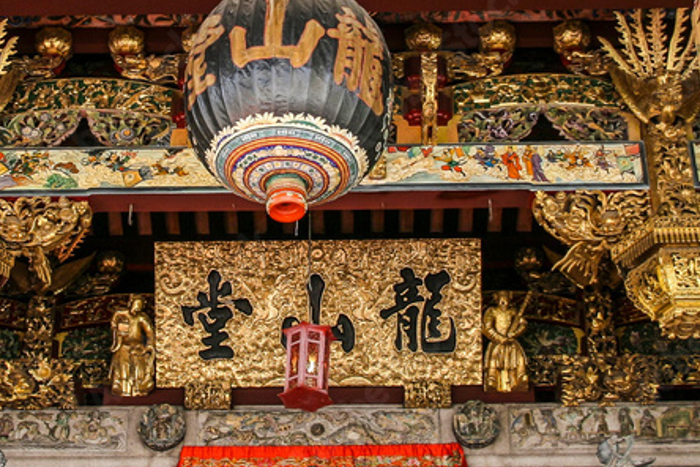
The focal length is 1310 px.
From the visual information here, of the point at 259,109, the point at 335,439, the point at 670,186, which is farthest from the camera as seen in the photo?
the point at 335,439

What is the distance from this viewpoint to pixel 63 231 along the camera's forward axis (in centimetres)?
644

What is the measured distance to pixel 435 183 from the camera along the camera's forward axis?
6.45 meters

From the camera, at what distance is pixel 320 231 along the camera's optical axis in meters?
7.67

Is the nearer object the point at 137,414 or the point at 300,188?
the point at 300,188

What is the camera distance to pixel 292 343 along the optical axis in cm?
624

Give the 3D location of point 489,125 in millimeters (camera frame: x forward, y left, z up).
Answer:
(6614, -696, 543)

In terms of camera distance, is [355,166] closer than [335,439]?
Yes

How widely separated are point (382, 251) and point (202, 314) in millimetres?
1085

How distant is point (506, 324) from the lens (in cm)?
765

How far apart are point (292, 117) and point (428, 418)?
3.94 meters

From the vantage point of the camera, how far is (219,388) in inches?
301

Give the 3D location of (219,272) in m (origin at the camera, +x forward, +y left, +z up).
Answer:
(7.47, 0.74, -0.22)

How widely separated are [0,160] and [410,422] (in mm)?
3034

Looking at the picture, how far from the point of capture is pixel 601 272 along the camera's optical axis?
780cm

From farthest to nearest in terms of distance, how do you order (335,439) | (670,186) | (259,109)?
(335,439)
(670,186)
(259,109)

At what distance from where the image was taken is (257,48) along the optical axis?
4562 millimetres

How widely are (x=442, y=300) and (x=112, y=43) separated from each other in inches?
94.9

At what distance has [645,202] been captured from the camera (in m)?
6.48

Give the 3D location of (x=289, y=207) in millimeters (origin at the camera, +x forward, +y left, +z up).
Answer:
(4612, 214, 92)

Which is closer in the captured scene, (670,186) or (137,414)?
(670,186)

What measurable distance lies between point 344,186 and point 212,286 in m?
2.89

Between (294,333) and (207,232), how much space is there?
5.40 feet
